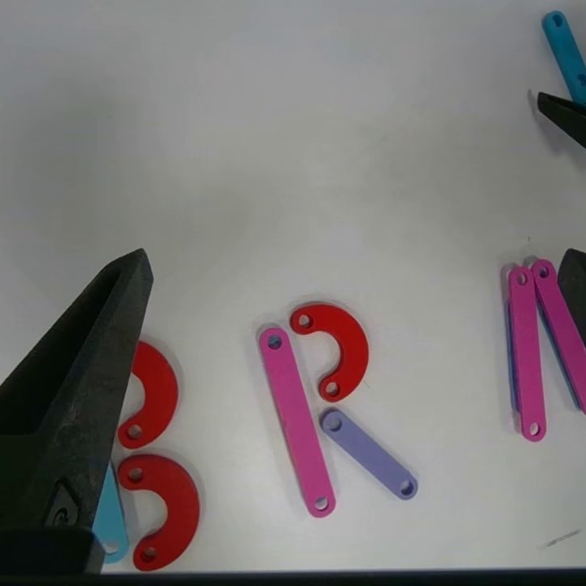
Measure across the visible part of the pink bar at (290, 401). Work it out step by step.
True span ≈ 13.1 cm
Endpoints: (270, 329), (324, 516)
Apparent span = √((324 - 270)² + (516 - 329)²) = 195 px
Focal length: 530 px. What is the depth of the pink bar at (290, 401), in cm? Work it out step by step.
Depth = focal length · true span / apparent span = 530 · 13.1 / 195 = 35.6 cm
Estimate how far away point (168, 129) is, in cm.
35.1
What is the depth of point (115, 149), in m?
0.343
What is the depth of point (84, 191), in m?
0.337
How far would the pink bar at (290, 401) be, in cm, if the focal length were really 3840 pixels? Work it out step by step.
Depth = focal length · true span / apparent span = 3840 · 13.1 / 195 = 258.0 cm
